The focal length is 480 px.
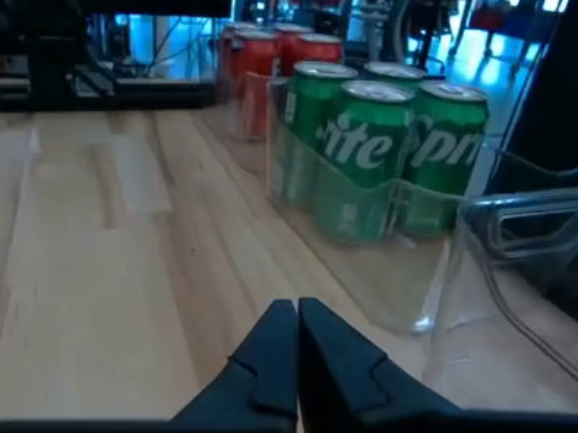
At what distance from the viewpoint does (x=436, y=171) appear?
39.4 centimetres

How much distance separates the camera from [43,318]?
277 millimetres

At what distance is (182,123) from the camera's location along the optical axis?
614mm

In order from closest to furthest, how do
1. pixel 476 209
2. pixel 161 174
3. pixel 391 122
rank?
1. pixel 476 209
2. pixel 391 122
3. pixel 161 174

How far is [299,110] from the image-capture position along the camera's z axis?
40.7 centimetres

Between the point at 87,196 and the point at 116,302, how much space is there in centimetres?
15.5

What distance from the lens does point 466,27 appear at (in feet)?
13.366

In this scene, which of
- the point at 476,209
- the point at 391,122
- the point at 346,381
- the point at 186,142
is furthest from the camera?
the point at 186,142

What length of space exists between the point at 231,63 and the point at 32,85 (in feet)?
0.895

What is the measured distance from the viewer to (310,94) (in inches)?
15.61

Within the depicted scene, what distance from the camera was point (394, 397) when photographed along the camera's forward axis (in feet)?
0.207

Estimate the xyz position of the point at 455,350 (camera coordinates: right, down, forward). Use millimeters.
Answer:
(103, 84, 305)

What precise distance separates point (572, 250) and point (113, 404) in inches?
11.82

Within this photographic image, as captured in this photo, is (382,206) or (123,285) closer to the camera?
(123,285)

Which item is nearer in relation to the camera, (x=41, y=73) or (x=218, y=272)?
(x=218, y=272)

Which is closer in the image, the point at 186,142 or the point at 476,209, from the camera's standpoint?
the point at 476,209

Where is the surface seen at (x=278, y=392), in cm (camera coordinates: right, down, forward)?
(-0.1, 2.4, 6.3)

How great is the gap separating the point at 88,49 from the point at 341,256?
0.478 metres

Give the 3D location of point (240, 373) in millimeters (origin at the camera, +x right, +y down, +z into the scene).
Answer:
(-7, 23, 68)

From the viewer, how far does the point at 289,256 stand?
37.2 cm

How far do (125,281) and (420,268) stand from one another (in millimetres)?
224

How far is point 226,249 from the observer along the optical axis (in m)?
0.371

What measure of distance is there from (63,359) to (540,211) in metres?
0.284
